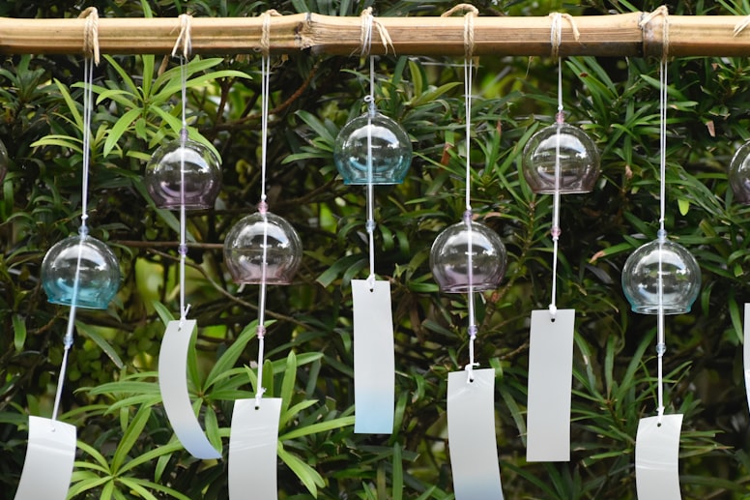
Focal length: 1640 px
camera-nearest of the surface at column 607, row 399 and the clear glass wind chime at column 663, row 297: The clear glass wind chime at column 663, row 297.
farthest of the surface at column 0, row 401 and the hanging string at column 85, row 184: The surface at column 0, row 401.
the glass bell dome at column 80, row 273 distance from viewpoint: 1.55 m.
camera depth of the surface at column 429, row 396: 1.93 m.
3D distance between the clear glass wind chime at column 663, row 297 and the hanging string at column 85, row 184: 0.57 m.
